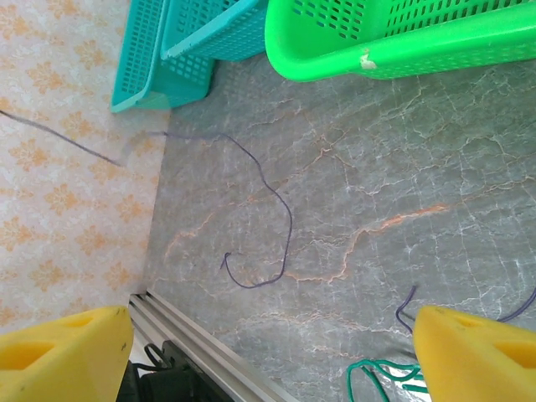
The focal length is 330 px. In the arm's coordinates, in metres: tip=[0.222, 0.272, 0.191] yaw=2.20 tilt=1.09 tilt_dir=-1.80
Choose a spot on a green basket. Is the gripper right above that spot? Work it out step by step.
Green basket: at (319, 39)
Going straight down, the gripper lands at: (495, 304)
Error right in the picture ≈ -0.074 m
Error up in the picture ≈ 0.211 m
Picture right, in the arm's axes = (cos(yaw), sin(yaw)) = (cos(2.20), sin(2.20)) = (-0.589, 0.808)
Picture up, in the arm's axes = (-sin(yaw), cos(yaw)) = (-0.808, -0.589)
Move = error right × picture right + error up × picture up = -0.074 × (-0.589, 0.808) + 0.211 × (-0.808, -0.589) = (-0.127, -0.184) m
Goal = tip + move = (0.222, 0.272) + (-0.127, -0.184) = (0.095, 0.088) m
Length of the move = √((-0.127)² + (-0.184)²) = 0.224 m
Lined up (within 0.02 m)? 0.224 ≥ 0.02, so no
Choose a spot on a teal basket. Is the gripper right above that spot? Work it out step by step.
Teal basket: at (222, 29)
Going straight down, the gripper lands at: (495, 304)
Error right in the picture ≈ -0.153 m
Error up in the picture ≈ 0.251 m
Picture right, in the arm's axes = (cos(yaw), sin(yaw)) = (cos(2.20), sin(2.20)) = (-0.589, 0.808)
Picture up, in the arm's axes = (-sin(yaw), cos(yaw)) = (-0.808, -0.589)
Move = error right × picture right + error up × picture up = -0.153 × (-0.589, 0.808) + 0.251 × (-0.808, -0.589) = (-0.113, -0.271) m
Goal = tip + move = (0.222, 0.272) + (-0.113, -0.271) = (0.109, 0.001) m
Length of the move = √((-0.113)² + (-0.271)²) = 0.294 m
Lined up (within 0.02 m)? 0.294 ≥ 0.02, so no
